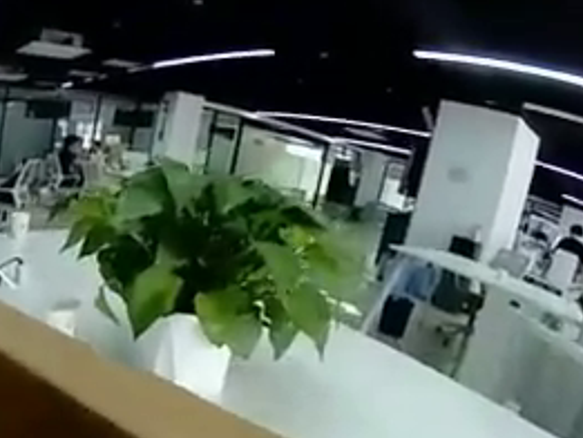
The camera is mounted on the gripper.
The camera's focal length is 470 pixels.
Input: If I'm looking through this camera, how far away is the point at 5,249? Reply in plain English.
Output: The camera is separated from the point at 5,249 by 119cm.
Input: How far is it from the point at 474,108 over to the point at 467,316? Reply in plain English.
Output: Straight-line distance, the point at 474,108 to the point at 467,316: 262cm.
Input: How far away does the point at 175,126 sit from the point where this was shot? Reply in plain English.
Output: The distance between the camera and the point at 175,126 comes out to 665cm.
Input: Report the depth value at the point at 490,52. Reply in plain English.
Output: From where the picture was taken, the point at 490,52 is about 391cm away.
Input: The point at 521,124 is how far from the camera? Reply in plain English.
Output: The distance between the camera and the point at 521,124 comes out to 507cm.
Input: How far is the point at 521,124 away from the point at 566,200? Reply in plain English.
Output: The real-world distance between the point at 521,124 and the point at 566,200 is approximately 174cm.
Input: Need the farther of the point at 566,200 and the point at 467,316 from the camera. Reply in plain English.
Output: Measured from the camera, the farther of the point at 566,200 and the point at 467,316 is the point at 566,200.
